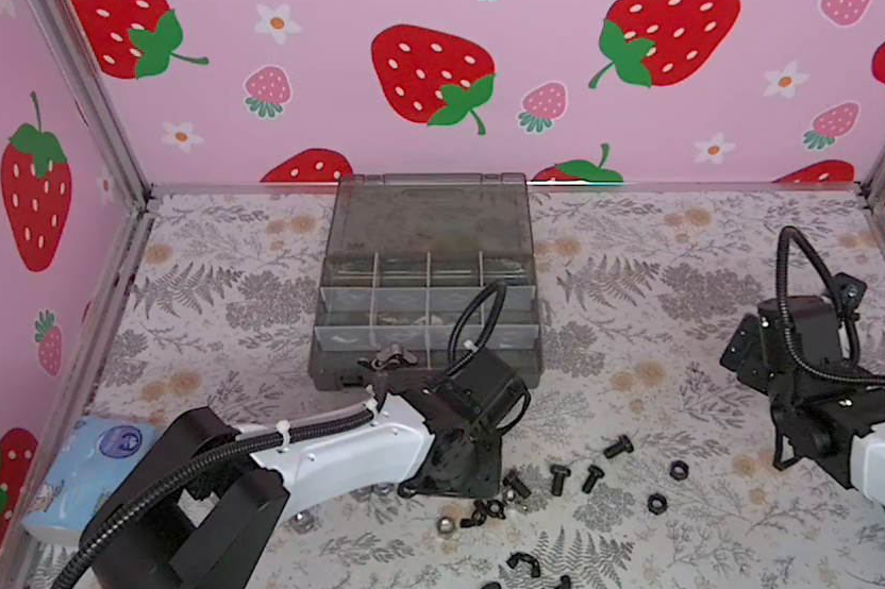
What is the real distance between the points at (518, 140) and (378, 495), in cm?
57.5
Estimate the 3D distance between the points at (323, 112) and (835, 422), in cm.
83.0
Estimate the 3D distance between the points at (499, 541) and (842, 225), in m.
0.731
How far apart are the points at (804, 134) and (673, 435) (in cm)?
54.4
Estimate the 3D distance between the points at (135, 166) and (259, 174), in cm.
18.8
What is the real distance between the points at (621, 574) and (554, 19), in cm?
70.7
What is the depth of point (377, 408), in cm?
60.4
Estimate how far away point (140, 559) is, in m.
0.471
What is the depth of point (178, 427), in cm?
49.9
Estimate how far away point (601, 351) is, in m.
1.046
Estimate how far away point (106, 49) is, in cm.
107.3
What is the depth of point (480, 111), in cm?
116.2
